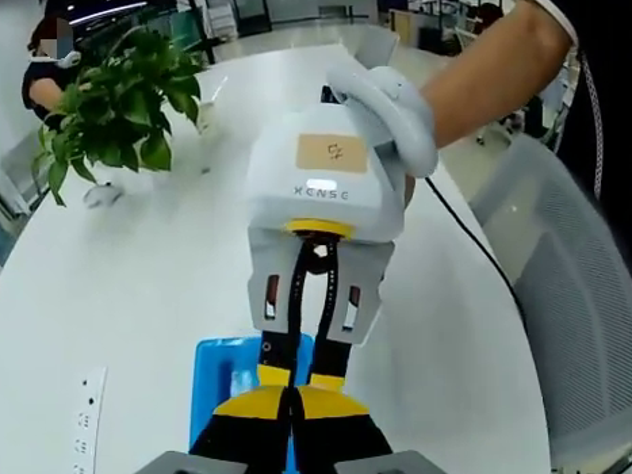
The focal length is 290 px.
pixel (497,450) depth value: 19.9 cm.
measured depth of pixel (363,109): 10.8 cm.
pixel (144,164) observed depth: 44.0 cm.
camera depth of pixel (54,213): 56.7 cm.
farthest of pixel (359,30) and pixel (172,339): Pixel (359,30).
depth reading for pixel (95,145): 36.2 cm.
